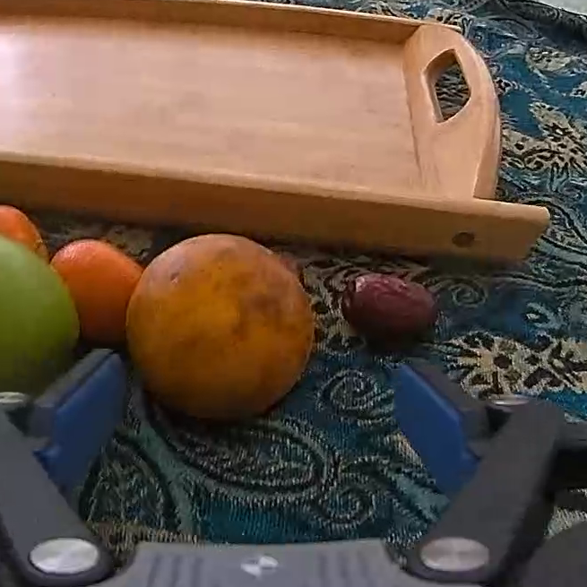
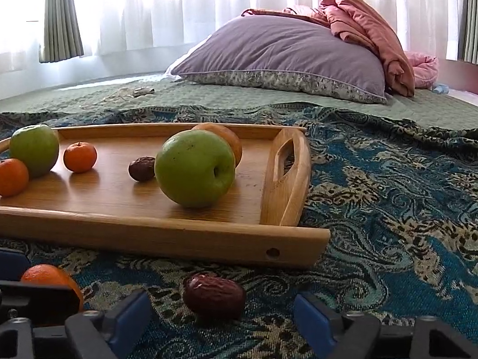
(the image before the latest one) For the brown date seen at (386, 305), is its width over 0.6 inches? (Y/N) Y
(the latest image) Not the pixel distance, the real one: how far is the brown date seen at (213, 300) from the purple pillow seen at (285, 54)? 34.3 inches
